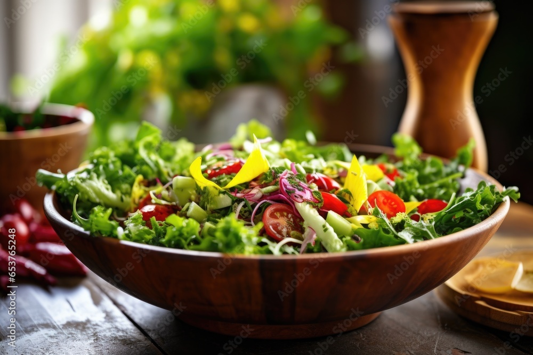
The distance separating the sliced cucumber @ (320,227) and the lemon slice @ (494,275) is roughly 0.163 meters.
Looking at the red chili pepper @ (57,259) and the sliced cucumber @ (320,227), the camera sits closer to the sliced cucumber.
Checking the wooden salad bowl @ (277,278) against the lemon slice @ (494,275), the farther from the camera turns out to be the lemon slice.
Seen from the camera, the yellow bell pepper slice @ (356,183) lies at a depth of 0.571 meters.
